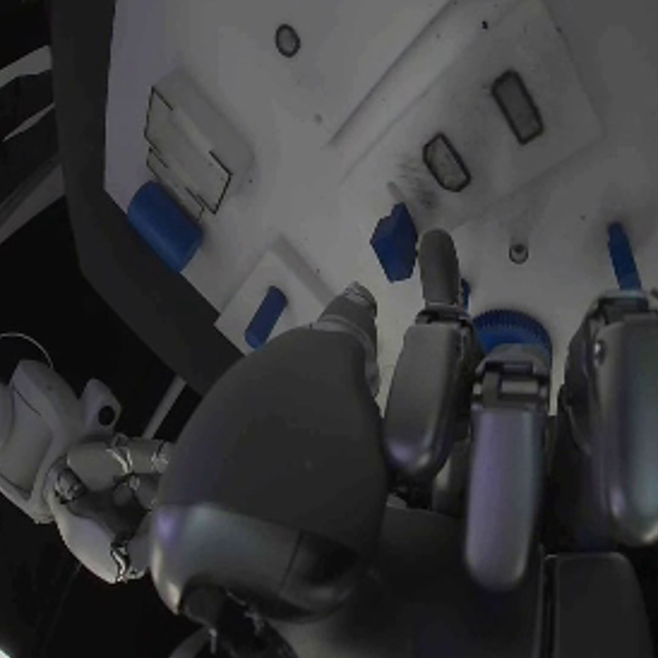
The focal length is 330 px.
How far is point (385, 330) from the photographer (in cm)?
23.1

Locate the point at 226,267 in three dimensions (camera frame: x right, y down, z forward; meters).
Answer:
(-0.087, -0.041, 0.272)

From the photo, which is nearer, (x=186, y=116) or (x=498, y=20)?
(x=498, y=20)

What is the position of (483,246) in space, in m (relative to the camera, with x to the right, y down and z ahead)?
(0.079, -0.035, 0.154)

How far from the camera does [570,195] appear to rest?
114 millimetres

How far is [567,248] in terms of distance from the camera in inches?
5.10

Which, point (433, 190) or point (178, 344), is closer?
point (433, 190)

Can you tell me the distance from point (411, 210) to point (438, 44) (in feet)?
0.210

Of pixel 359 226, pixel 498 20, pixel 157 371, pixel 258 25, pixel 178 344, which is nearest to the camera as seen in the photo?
pixel 498 20

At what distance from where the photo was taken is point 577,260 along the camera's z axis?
0.428 ft

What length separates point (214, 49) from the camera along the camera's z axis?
0.474 feet

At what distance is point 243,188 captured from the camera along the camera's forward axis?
0.672ft

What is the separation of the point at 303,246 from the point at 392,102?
0.335ft

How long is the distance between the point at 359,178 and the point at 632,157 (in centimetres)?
12.7

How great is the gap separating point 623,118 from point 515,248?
0.067 meters

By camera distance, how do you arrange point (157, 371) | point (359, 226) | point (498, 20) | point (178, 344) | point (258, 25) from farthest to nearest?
1. point (157, 371)
2. point (178, 344)
3. point (359, 226)
4. point (258, 25)
5. point (498, 20)

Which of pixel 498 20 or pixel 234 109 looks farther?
pixel 234 109

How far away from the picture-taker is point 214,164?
0.174m

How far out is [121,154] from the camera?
0.241 m

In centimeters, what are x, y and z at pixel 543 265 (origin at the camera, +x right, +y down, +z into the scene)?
(10.9, -2.6, 14.2)

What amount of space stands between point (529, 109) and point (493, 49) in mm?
23

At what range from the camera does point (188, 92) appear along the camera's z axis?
6.47 inches

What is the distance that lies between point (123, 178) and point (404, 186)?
0.258 meters
